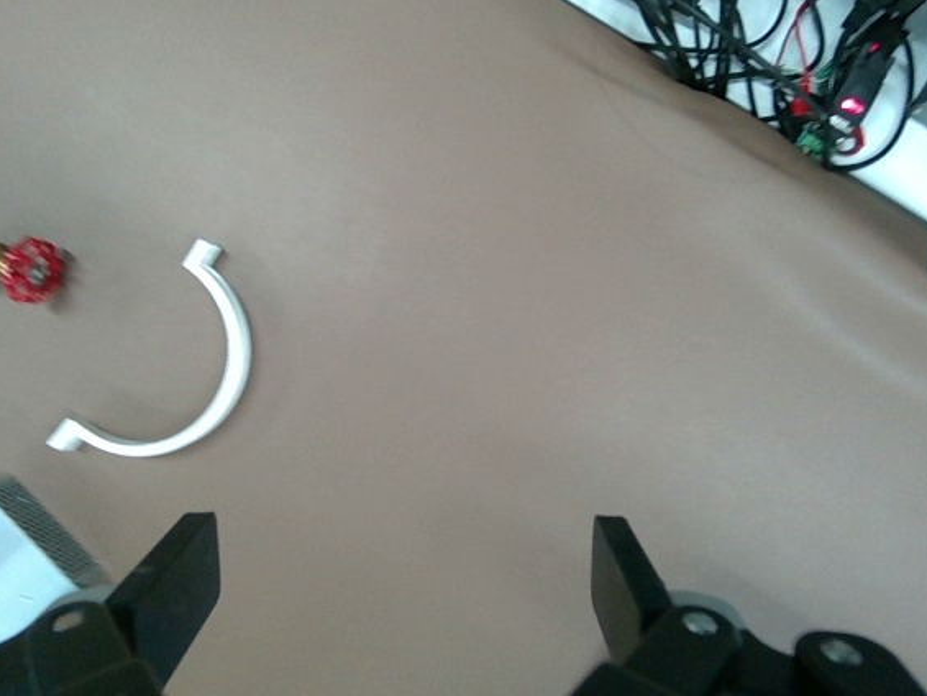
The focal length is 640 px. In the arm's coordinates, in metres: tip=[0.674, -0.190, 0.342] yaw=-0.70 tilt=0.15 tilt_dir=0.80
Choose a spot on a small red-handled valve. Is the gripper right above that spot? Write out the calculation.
Small red-handled valve: pixel (10, 266)
Spot straight below the gripper: (429, 414)
Gap right in the image ≈ -0.307 m
Gap up in the image ≈ 0.116 m
Image right, in the arm's axes = (cos(yaw), sin(yaw)) = (cos(-0.70), sin(-0.70)) = (0.765, -0.644)
Image up, in the arm's axes = (-sin(yaw), cos(yaw)) = (0.644, 0.765)
Move = gap right × image right + gap up × image up = -0.307 × (0.765, -0.644) + 0.116 × (0.644, 0.765) = (-0.160, 0.286) m
Target = tip + move = (0.674, -0.190) + (-0.160, 0.286) = (0.514, 0.096) m
Length of the move = √((-0.160)² + 0.286²) = 0.328 m
Lined up (within 0.02 m)? 0.328 ≥ 0.02, so no
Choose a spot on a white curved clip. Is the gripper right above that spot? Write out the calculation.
White curved clip: pixel (237, 365)
Spot straight below the gripper: (429, 414)
Gap right in the image ≈ -0.148 m
Gap up in the image ≈ 0.042 m
Image right, in the arm's axes = (cos(yaw), sin(yaw)) = (cos(-0.70), sin(-0.70)) = (0.765, -0.644)
Image up, in the arm's axes = (-sin(yaw), cos(yaw)) = (0.644, 0.765)
Move = gap right × image right + gap up × image up = -0.148 × (0.765, -0.644) + 0.042 × (0.644, 0.765) = (-0.086, 0.127) m
Target = tip + move = (0.674, -0.190) + (-0.086, 0.127) = (0.588, -0.063) m
Length of the move = √((-0.086)² + 0.127²) = 0.153 m
Lined up (within 0.02 m)? 0.153 ≥ 0.02, so no
